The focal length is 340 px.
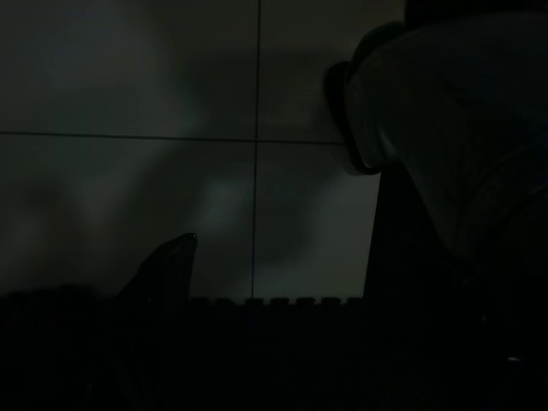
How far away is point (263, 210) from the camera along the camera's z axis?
0.60 m

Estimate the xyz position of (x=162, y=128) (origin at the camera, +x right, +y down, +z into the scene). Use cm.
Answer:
(-18.0, -12.8, 54.6)

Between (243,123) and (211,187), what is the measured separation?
0.393ft

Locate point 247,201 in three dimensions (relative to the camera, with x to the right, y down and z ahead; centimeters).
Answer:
(-4.8, -1.0, 59.3)

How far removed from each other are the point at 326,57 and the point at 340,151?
0.15m

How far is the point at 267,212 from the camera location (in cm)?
60.3

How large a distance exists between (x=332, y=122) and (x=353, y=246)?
229 mm

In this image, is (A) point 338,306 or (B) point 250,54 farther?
(A) point 338,306

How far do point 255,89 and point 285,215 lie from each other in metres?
0.22

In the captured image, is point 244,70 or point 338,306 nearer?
point 244,70

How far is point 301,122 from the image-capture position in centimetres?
55.2

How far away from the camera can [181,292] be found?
0.10m

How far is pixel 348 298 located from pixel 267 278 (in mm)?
165

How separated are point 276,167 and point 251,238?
138 mm

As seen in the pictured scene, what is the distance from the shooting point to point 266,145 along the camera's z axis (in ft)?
1.84

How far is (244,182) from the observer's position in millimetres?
581

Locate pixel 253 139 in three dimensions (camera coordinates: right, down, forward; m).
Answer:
(-0.035, -0.111, 0.558)

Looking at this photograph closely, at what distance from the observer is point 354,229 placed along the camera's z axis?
621 millimetres

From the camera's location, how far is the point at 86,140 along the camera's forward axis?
54.8 cm

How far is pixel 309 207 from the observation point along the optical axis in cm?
60.3
